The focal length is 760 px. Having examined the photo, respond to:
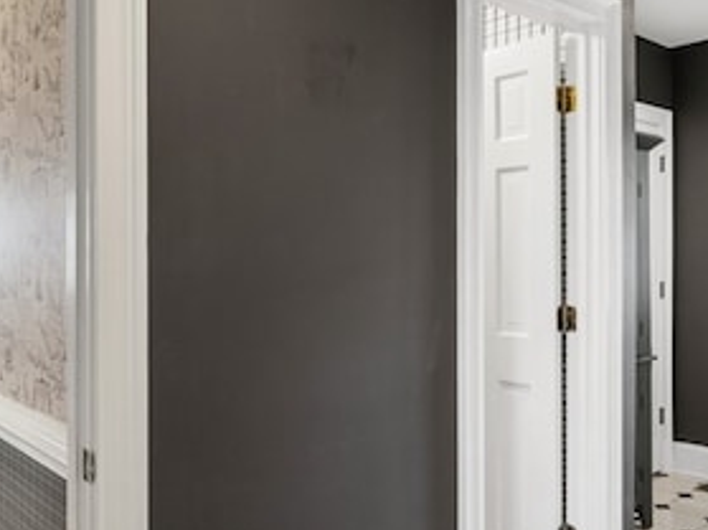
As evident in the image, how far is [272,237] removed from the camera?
1.67 m

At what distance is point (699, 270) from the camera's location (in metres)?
4.56

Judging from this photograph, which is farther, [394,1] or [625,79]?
[625,79]

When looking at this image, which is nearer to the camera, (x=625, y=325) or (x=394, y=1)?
(x=394, y=1)

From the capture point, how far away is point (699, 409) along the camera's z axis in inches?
179

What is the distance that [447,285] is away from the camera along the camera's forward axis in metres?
2.06

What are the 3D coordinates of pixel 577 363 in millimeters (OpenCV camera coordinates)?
(765, 336, 2599)

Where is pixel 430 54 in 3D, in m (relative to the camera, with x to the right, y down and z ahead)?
(0.20, -0.56, 2.00)

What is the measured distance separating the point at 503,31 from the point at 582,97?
0.53 m

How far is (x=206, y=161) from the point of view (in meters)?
1.56

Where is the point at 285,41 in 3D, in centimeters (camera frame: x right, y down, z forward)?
(-15, -50, 168)

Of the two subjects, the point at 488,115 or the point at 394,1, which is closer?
the point at 394,1

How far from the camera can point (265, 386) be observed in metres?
1.67

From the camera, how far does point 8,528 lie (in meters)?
2.13

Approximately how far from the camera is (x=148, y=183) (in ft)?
4.80

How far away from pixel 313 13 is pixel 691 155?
3.56 meters

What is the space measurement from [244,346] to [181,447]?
24cm

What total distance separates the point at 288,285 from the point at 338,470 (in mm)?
470

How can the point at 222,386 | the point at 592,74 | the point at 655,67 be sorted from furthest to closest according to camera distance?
the point at 655,67
the point at 592,74
the point at 222,386

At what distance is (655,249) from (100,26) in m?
3.97

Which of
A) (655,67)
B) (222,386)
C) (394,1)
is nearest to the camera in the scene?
(222,386)

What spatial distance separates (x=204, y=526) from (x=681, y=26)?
12.8 ft

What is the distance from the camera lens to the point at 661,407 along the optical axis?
4.64 meters
